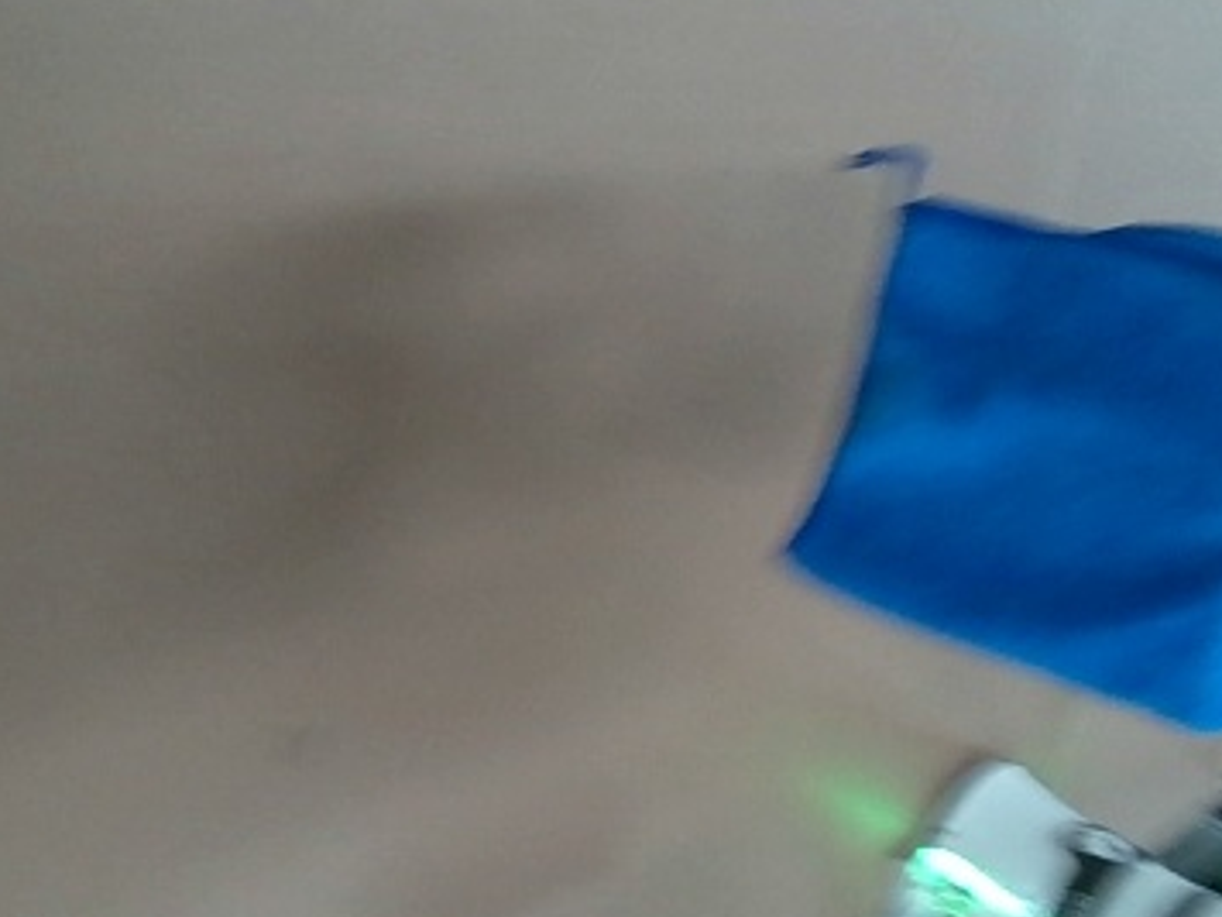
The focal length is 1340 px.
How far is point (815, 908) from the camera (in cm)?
104.1
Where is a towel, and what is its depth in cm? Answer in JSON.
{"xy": [1096, 468], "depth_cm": 43.6}
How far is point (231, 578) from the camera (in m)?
0.59
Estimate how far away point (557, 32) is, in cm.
60.5
